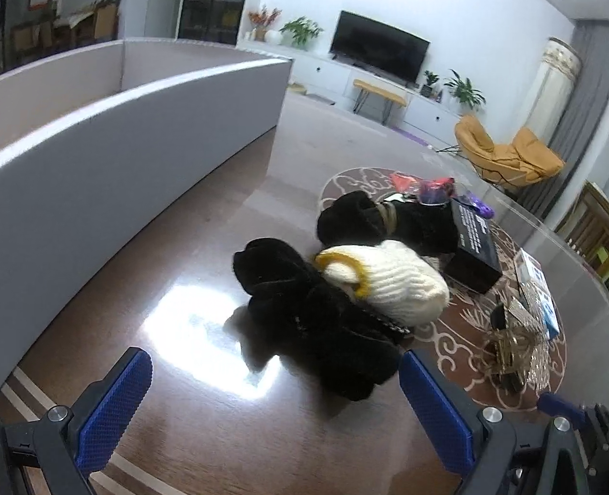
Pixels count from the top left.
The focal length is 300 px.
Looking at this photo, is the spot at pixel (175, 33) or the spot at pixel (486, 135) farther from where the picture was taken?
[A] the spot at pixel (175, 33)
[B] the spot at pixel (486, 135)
[A] the spot at pixel (175, 33)

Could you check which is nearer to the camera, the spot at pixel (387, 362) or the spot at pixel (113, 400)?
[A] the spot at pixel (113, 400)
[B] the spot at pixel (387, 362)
[A] the spot at pixel (113, 400)

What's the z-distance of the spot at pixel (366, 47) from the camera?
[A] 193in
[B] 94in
[B] 94in

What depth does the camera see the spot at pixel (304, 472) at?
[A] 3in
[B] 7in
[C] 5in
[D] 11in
[C] 5in

